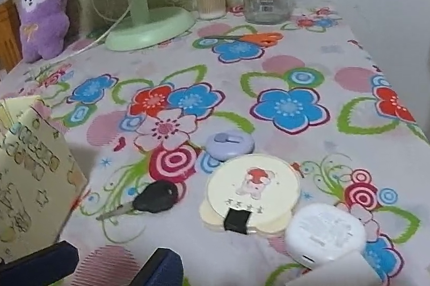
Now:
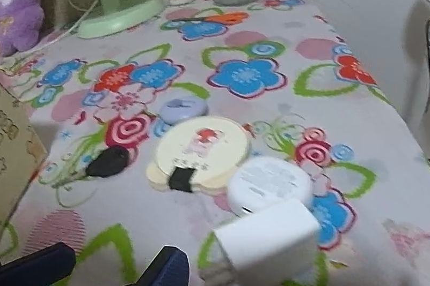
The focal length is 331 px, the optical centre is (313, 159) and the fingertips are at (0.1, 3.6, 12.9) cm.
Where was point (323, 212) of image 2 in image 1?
[374, 258]
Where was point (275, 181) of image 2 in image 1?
[333, 230]
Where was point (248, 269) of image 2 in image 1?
out of view
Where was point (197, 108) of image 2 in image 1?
[245, 145]
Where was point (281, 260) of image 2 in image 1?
out of view
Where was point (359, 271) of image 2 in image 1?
out of view
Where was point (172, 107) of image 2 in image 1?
[219, 142]
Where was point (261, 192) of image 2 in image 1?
[321, 242]
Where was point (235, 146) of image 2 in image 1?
[288, 189]
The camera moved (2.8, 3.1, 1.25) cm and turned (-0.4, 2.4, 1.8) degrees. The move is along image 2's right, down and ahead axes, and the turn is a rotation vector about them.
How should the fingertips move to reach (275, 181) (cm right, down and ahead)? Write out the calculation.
In image 1: (333, 230)
Lens distortion: small
Corrected for the turn = (333, 230) rotated by (0.4, -2.4, -1.8) degrees = (321, 227)
Shift in x = 321 - 275 = 46 px
Pixels from centre = 321 - 313 = 8 px
Depth = (focal length * move right - pixels from centre * move ahead) / shift = (331 * 2.8 - 8 * 1.25) / 46 = (926.8 - 10) / 46 = 916.8 / 46 = 19.9 cm
Right of the camera = (x - centre x) * depth / focal length = (275 - 313) * 19.9 / 331 = -2.3 cm
Down from the camera = (y - centre y) * depth / focal length = (181 - 159) * 19.9 / 331 = 1.3 cm
From the fingertips = (right, down, depth) - fingertips = (-2.3, 1.3, 19.9) - (0.1, 3.6, 12.9) = (-2.4, -2.3, 7.0) cm
Between the fingers? no
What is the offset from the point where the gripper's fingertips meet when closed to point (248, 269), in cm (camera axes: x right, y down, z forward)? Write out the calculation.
In image 1: out of view, so can't triangulate
Depth by eye ~ 14.2 cm
Right of the camera ~ -2.9 cm
Down from the camera ~ 5.0 cm
From the fingertips = (right, down, depth) - fingertips = (-2.9, 5.0, 14.2) - (0.1, 3.6, 12.9) = (-3.0, 1.4, 1.3) cm
Between the fingers? maybe
